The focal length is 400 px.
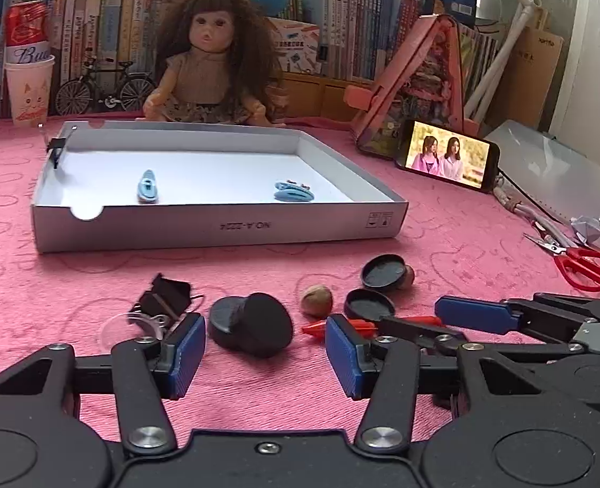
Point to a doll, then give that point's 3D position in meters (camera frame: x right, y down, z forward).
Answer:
(212,71), at (-0.125, -0.251, 0.533)

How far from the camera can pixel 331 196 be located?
41.6cm

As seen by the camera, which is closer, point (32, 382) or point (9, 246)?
point (32, 382)

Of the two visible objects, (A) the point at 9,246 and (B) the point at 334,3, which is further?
(B) the point at 334,3

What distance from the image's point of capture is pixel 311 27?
65.0cm

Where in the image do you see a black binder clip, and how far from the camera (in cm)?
(164, 298), 18.3 cm

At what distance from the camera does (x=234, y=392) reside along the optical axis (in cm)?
17.7

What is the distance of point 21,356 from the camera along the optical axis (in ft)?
0.503

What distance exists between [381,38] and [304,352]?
76.4 cm

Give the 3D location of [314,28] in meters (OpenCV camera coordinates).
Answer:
(0.032, -0.393, 0.651)

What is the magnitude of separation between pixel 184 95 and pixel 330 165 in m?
0.259

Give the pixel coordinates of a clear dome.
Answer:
(127, 330)

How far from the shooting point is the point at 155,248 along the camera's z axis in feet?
0.855

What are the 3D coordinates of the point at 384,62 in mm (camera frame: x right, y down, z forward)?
(192, -394, 797)

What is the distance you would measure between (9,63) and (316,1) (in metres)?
0.548

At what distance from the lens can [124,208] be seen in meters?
0.234

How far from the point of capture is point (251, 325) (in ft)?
0.630

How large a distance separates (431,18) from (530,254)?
1.222 feet

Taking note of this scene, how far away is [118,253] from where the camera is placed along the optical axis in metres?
0.246

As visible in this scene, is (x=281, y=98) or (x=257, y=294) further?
(x=281, y=98)
